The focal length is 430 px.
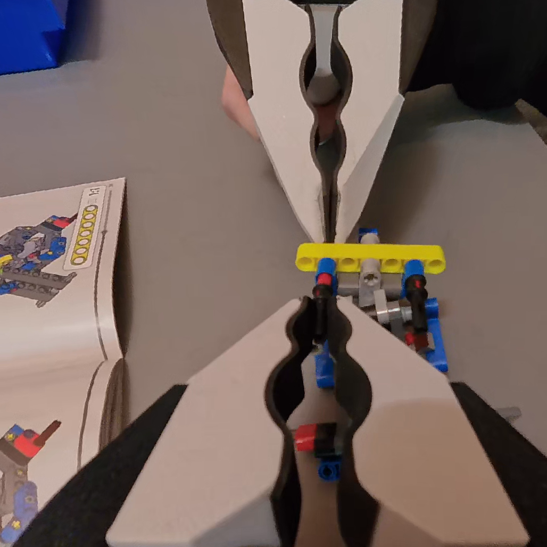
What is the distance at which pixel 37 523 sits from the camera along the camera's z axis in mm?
65

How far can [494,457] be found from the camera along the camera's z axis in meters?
0.069

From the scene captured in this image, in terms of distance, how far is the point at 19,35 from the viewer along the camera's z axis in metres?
0.362

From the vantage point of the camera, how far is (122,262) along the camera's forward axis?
9.79 inches

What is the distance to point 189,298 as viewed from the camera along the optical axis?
228mm

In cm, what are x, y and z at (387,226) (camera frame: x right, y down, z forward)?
(6.7, -2.3, 24.6)

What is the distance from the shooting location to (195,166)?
29.5 cm

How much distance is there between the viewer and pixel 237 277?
233 millimetres

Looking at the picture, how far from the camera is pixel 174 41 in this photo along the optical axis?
398 mm

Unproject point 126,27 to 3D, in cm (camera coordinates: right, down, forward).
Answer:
(-11.8, -19.7, 42.0)

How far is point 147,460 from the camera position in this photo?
76 mm
